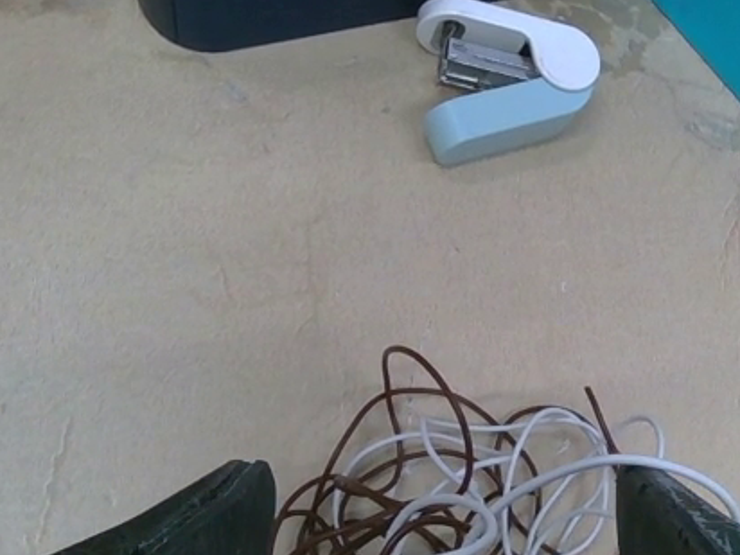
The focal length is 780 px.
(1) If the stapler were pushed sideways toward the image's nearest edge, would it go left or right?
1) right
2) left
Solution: 1) right
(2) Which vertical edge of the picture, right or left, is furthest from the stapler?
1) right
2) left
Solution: 2) left
